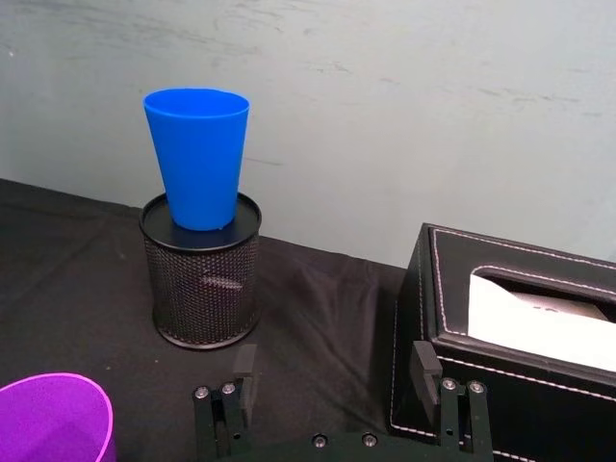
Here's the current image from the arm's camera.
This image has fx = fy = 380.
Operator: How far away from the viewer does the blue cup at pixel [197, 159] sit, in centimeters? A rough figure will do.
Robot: Around 22 cm.
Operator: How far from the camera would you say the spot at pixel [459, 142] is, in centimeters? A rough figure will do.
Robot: 62 cm, roughly.
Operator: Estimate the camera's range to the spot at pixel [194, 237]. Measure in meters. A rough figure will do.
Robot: Somewhere near 0.25 m.
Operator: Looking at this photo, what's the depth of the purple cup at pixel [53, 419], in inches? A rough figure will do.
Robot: 7 in, roughly.
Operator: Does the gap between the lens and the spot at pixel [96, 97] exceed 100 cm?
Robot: no
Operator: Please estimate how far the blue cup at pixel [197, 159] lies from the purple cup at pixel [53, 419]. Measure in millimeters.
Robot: That's roughly 147 mm.
